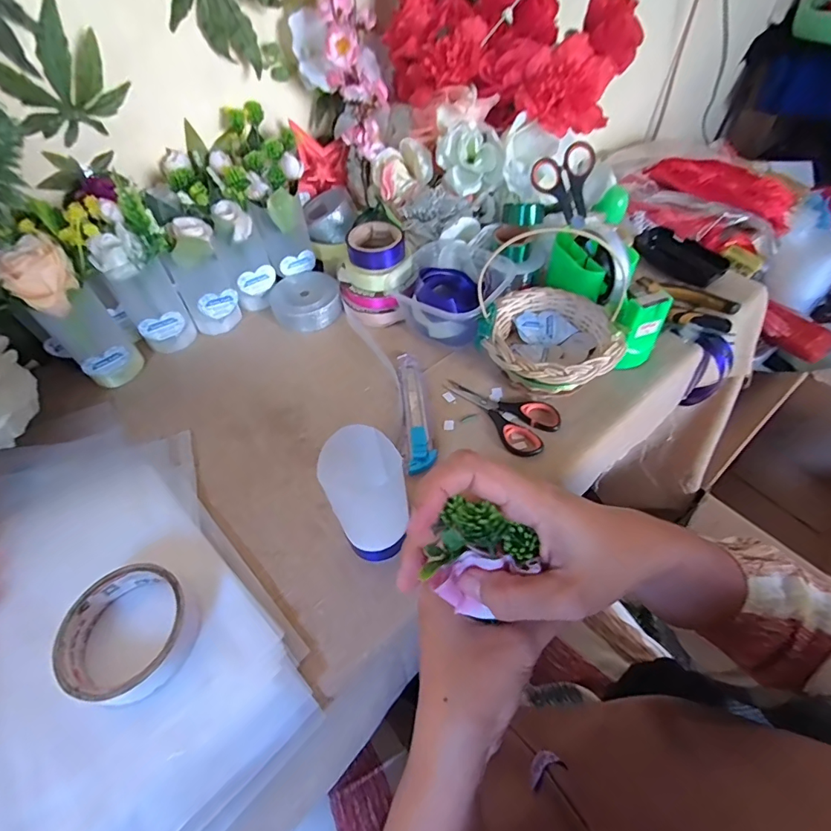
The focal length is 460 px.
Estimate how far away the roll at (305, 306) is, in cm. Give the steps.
Edges: (268, 301), (341, 301)
Actual span parallel to the image plane ≈ 8.8 cm
Apparent span = 341 − 268 = 73 px
Distance from the camera = focal length × actual span / apparent span = 460 × 8.8 / 73 = 55.5 cm
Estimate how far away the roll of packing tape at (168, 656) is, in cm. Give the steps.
Edges: (56, 634), (197, 634)
Actual span parallel to the image plane ≈ 10.0 cm
Apparent span = 197 − 56 = 141 px
Distance from the camera = focal length × actual span / apparent span = 460 × 10.0 / 141 = 32.6 cm
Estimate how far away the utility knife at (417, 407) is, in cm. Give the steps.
Edges: (409, 354), (421, 474)
Actual span parallel to the image plane ≈ 11.8 cm
Apparent span = √((421 − 409)² + (474 − 354)²) = 121 px
Distance from the camera = focal length × actual span / apparent span = 460 × 11.8 / 121 = 44.9 cm
